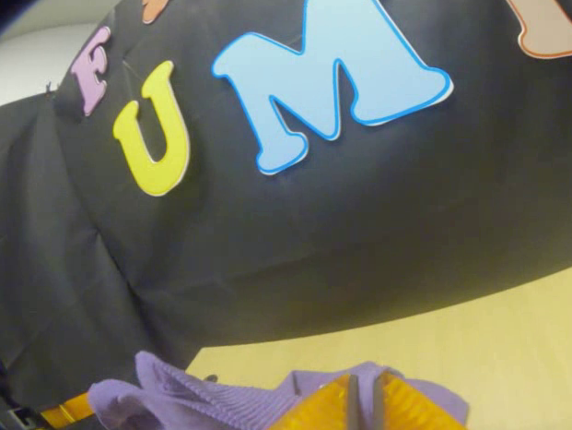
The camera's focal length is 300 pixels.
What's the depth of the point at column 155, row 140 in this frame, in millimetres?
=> 617 mm.
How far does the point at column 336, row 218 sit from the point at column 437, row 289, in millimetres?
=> 224 mm.
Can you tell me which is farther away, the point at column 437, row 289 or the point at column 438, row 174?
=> The point at column 437, row 289.
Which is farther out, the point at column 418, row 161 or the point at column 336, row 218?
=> The point at column 336, row 218.
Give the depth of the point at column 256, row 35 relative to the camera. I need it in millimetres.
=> 418 mm.
